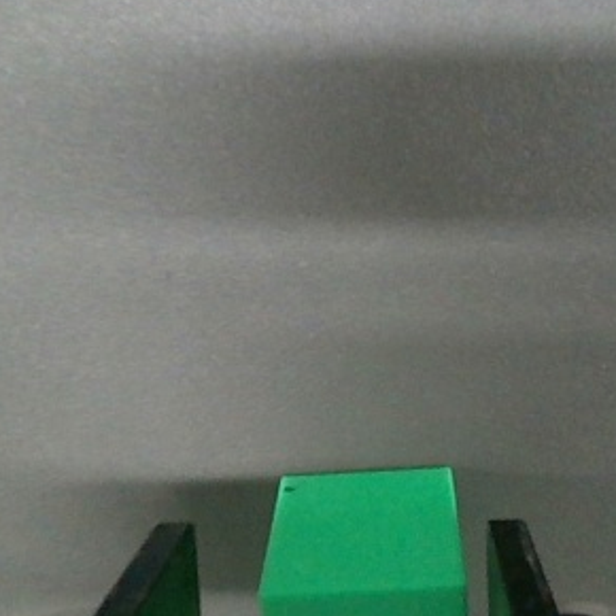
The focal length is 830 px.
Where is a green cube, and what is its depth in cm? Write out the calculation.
Location: (366, 602)
Edges: (262, 613), (466, 600)
Size in pixels = sqrt((466 - 262)^2 + (613 - 600)^2) = 204 px
True size ≈ 3.3 cm
Depth = focal length * true size / size in pixels = 830 * 3.3 / 204 = 13.4 cm
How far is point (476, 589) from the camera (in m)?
0.170
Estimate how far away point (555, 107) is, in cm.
13.7
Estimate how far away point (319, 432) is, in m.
0.158
